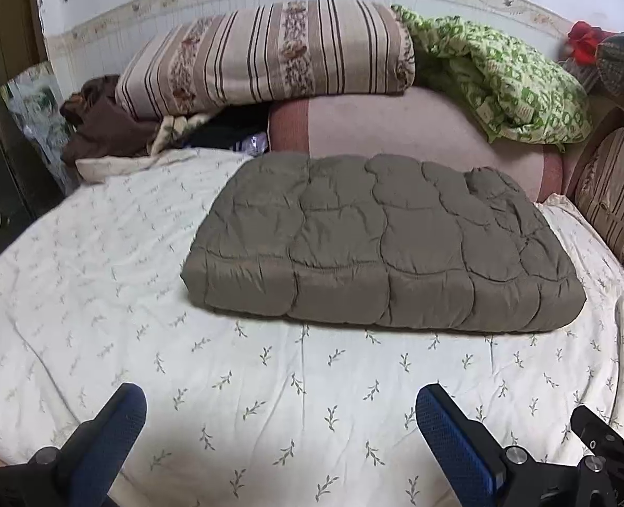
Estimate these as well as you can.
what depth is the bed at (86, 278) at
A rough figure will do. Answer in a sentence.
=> The camera sees the bed at (86, 278) at a depth of 0.42 m.
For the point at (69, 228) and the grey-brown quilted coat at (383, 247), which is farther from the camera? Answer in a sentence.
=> Of the pair the point at (69, 228) and the grey-brown quilted coat at (383, 247), the one farther out is the point at (69, 228).
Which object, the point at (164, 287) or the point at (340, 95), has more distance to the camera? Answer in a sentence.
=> Of the point at (164, 287) and the point at (340, 95), the one with the larger depth is the point at (340, 95).
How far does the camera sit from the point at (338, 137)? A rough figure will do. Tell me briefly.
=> The depth of the point at (338, 137) is 0.72 m.
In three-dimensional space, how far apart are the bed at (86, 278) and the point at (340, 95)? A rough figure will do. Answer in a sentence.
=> From the bed at (86, 278) to the point at (340, 95) it is 0.67 m.
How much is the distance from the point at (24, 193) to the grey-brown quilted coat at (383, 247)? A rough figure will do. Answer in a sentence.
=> A straight line from the point at (24, 193) to the grey-brown quilted coat at (383, 247) would be 1.19 m long.
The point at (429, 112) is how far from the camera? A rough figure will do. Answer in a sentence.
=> From the viewpoint of this photo, the point at (429, 112) is 0.69 m away.
